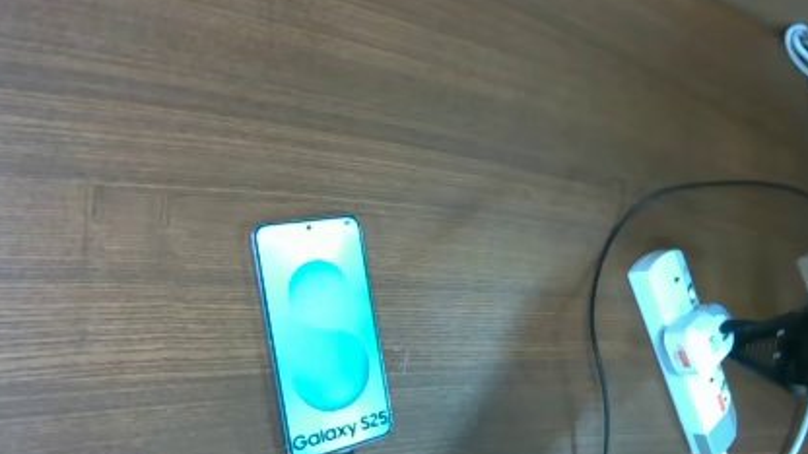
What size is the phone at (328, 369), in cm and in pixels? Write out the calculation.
Actual size ~ 14.3 cm
Endpoints: (304, 221), (342, 450)
Size in the image = sqrt((342 - 304)**2 + (450 - 221)**2) = 232 px
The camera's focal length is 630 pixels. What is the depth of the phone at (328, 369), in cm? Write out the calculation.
Depth = focal length * actual size / size in the image = 630 * 14.3 / 232 = 38.8 cm
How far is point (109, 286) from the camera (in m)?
0.326
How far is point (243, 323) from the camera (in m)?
0.365
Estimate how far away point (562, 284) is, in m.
0.517
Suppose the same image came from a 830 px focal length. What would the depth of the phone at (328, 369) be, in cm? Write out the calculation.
Depth = focal length * actual size / size in the image = 830 * 14.3 / 232 = 51.2 cm
